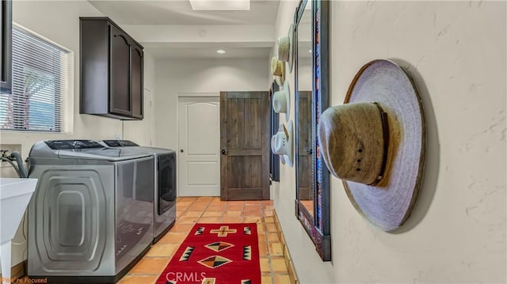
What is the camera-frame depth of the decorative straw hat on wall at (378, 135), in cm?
61.0
